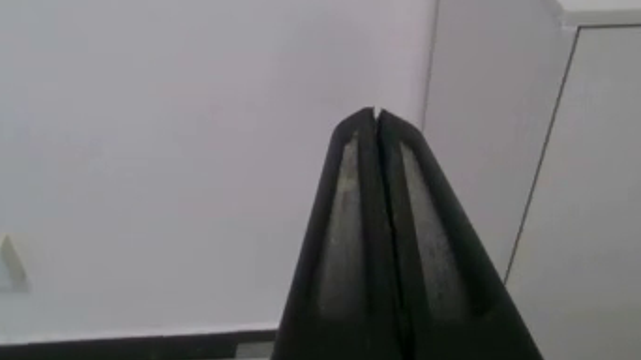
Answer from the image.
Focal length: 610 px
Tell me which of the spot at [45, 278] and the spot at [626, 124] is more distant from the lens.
The spot at [45, 278]
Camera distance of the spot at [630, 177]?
13.9 in
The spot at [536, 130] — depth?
13.2 in
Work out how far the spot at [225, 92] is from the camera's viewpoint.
23.3 in
